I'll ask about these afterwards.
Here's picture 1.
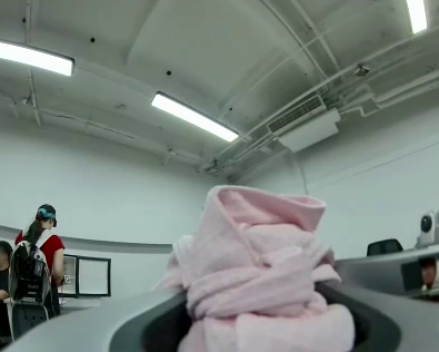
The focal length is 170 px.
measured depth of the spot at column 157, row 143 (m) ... 2.8
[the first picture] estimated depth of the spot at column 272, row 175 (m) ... 3.1
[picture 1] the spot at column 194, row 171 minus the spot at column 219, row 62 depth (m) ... 1.5
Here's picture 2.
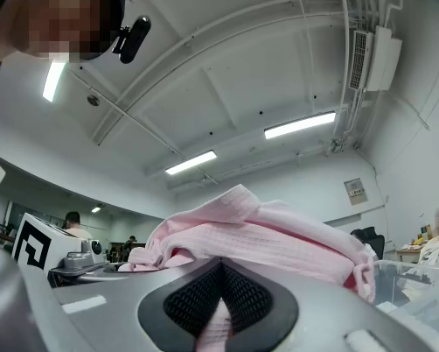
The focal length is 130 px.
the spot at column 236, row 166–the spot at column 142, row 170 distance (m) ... 2.6
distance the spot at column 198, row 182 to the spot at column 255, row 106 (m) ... 2.3
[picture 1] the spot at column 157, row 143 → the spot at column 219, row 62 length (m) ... 1.5
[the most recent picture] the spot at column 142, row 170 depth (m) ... 3.5
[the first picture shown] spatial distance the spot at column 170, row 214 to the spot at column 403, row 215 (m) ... 3.5
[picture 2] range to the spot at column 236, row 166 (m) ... 3.2
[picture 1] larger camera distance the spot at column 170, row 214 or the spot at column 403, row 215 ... spot at column 170, row 214
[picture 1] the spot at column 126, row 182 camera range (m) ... 2.6
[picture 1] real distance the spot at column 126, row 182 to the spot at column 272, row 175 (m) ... 2.6
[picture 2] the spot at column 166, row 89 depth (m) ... 1.8
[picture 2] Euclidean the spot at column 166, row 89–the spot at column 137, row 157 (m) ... 2.0
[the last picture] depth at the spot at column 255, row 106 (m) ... 2.2
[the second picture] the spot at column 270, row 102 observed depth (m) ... 2.1
